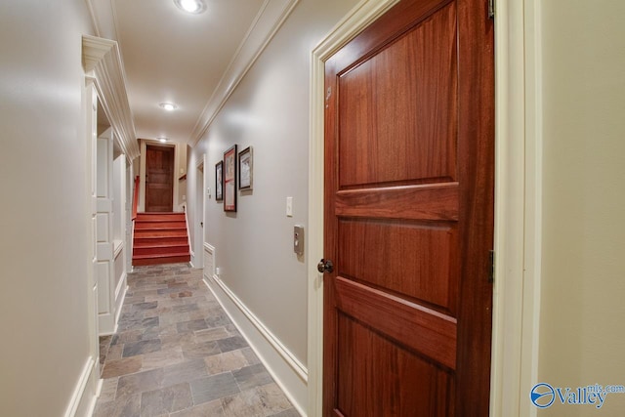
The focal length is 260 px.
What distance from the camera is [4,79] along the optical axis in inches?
28.4

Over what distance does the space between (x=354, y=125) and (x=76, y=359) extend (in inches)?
72.9

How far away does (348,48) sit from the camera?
3.89 feet

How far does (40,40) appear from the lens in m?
0.96

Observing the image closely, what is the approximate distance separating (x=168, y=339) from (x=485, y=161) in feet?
9.18

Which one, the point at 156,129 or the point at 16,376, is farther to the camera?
the point at 156,129

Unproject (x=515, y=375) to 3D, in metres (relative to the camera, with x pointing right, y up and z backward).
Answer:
(0.50, -0.41, -0.64)

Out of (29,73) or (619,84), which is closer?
(619,84)

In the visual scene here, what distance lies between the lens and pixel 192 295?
12.0ft

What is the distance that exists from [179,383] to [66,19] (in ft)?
7.15

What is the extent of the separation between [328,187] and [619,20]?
989 millimetres

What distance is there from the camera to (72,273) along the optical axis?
1350mm

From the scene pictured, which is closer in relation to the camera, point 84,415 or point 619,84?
point 619,84

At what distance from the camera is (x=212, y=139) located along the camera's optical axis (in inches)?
154

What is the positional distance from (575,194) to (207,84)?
360cm

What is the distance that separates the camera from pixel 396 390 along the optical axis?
3.11ft

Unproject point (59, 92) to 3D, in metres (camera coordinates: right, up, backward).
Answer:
(-1.13, 0.52, -1.16)

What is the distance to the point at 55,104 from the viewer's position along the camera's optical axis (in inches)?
44.0

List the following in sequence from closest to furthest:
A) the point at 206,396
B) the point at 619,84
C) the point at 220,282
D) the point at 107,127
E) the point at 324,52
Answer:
the point at 619,84 → the point at 324,52 → the point at 206,396 → the point at 107,127 → the point at 220,282

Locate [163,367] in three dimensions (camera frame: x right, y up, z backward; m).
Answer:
(-1.12, -1.20, -1.97)

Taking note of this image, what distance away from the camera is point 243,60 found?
2.47 metres

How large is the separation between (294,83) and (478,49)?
3.82 feet

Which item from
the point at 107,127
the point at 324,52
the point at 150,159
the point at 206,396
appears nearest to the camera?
the point at 324,52
